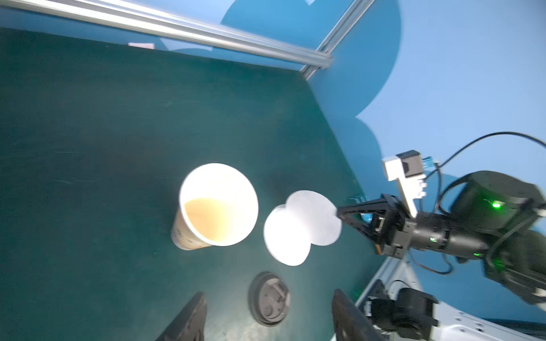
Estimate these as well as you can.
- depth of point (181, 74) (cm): 43.6
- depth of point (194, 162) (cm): 38.4
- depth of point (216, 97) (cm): 46.9
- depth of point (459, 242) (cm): 27.9
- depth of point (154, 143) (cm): 35.5
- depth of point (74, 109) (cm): 30.7
